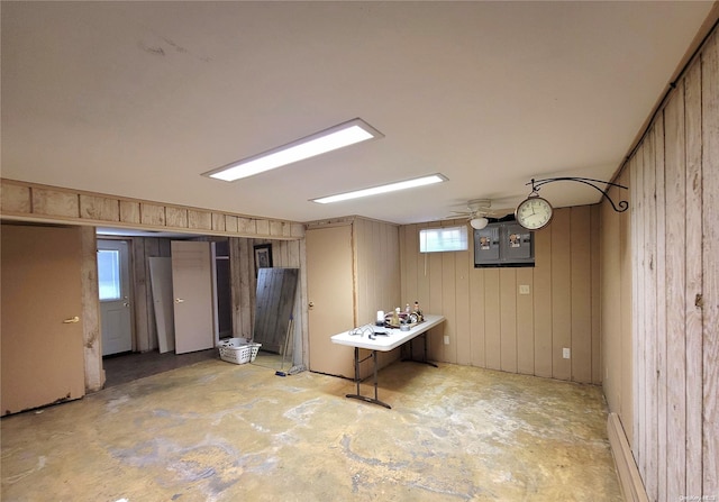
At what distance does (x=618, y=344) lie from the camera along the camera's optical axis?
8.55 ft

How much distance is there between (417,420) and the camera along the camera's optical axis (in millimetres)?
3045

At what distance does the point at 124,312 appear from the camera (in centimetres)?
567

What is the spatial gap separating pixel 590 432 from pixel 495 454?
3.35 feet

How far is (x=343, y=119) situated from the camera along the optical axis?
139cm

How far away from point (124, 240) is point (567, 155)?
692cm

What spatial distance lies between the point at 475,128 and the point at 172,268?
5.87 metres

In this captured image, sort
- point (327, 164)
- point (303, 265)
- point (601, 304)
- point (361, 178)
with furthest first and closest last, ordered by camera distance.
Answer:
point (303, 265) > point (601, 304) > point (361, 178) > point (327, 164)

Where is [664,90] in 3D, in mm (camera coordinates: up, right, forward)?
(648, 1230, 1229)

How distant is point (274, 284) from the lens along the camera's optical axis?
521 centimetres

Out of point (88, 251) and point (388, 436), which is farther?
point (88, 251)

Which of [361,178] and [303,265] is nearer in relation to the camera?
[361,178]

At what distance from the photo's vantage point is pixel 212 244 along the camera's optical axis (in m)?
6.14

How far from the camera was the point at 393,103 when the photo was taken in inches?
50.2

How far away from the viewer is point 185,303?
5.73 meters

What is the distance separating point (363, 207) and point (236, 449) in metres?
2.71

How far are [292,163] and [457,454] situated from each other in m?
2.60

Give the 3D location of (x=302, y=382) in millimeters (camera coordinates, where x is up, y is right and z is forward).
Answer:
(-1792, -773, 4156)

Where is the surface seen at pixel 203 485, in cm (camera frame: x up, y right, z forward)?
(-168, -111, 218)

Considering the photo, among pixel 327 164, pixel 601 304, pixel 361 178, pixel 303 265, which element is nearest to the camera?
pixel 327 164

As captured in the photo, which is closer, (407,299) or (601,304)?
(601,304)

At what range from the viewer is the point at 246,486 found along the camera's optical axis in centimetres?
216

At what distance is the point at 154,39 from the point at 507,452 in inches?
131
